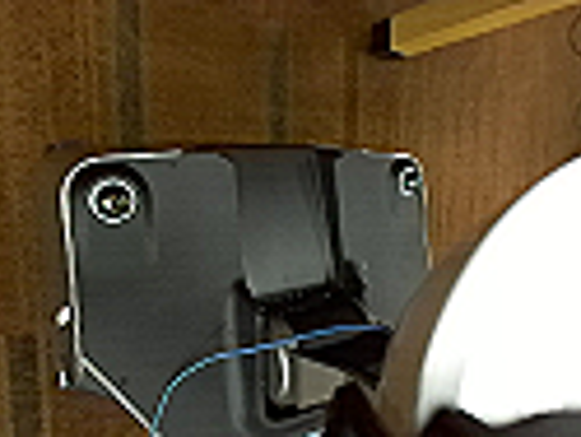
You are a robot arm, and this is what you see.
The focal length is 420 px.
The z-distance from the camera to point <481, 327> is twelve centimetres.
The camera is separated from point <248, 220> by sixty-six centimetres.
The actual distance between the white bowl at pixel <578, 299> and the wooden floor at pixel <211, 76> is close to eighty-seven centimetres.
The camera sees the wooden floor at pixel <211, 76> at a depth of eighty-nine centimetres.
